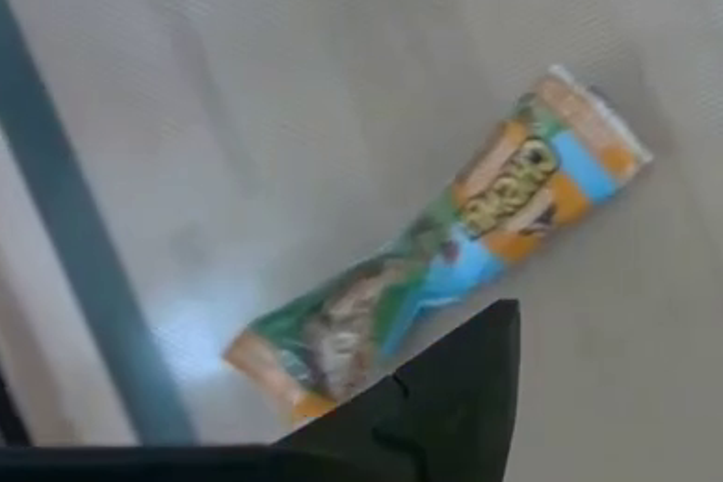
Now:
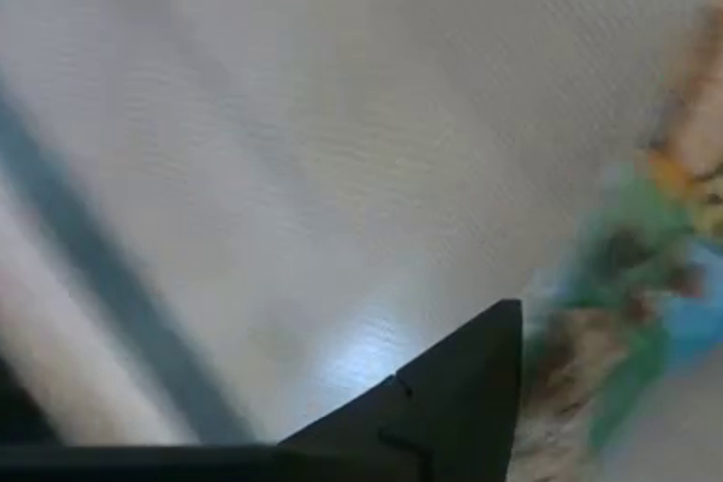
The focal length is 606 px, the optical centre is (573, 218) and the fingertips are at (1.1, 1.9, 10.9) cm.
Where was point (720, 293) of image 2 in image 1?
[463, 260]
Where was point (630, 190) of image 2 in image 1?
[440, 197]
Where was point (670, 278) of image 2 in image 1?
[441, 246]
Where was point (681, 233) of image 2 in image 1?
[451, 221]
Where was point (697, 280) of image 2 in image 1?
[454, 250]
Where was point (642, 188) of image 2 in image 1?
[445, 197]
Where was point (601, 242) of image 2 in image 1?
[416, 221]
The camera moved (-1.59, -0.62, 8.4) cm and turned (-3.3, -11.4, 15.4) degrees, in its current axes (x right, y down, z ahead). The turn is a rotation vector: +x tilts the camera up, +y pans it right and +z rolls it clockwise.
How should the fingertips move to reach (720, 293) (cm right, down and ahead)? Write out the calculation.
Match in image 1: (463, 260)
Lens distortion: small
Without the rotation = (463, 260) rotated by (3.3, 11.4, -15.4) degrees = (594, 236)
Parallax in x = 594 − 720 = -126 px
Pixels from centre = 594 − 573 = 21 px
Depth = (focal length × move right − pixels from centre × move ahead) ÷ parallax = (606 × (-1.59) − 21 × 8.4) ÷ (-126) = (-963.54 − 176.4) ÷ (-126) = -1139.94 ÷ (-126) = 9.0 cm
Right of the camera = (x − centre x) × depth ÷ focal length = (720 − 573) × 9.0 ÷ 606 = 2.2 cm
Down from the camera = (y − centre y) × depth ÷ focal length = (293 − 218) × 9.0 ÷ 606 = 1.1 cm
Offset = (right, down, depth) − fingertips = (2.2, 1.1, 9.0) − (1.1, 1.9, 10.9) = (1.1, -0.8, -1.9) cm
Is that point where the fingertips would close? maybe
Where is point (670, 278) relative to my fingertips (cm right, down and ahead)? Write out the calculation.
Match in image 1: (441, 246)
Lens distortion: small
Without the rotation = (441, 246) rotated by (3.3, 11.4, -15.4) degrees = (570, 228)
Parallax in x = 570 − 670 = -100 px
Pixels from centre = 570 − 573 = -3 px
Depth = (focal length × move right − pixels from centre × move ahead) ÷ parallax = (606 × (-1.59) − (-3) × 8.4) ÷ (-100) = (-963.54 − (-25.2)) ÷ (-100) = -938.34 ÷ (-100) = 9.4 cm
Right of the camera = (x − centre x) × depth ÷ focal length = (670 − 573) × 9.4 ÷ 606 = 1.5 cm
Down from the camera = (y − centre y) × depth ÷ focal length = (278 − 218) × 9.4 ÷ 606 = 0.9 cm
Offset = (right, down, depth) − fingertips = (1.5, 0.9, 9.4) − (1.1, 1.9, 10.9) = (0.4, -1.0, -1.5) cm
Is that point where the fingertips would close? maybe
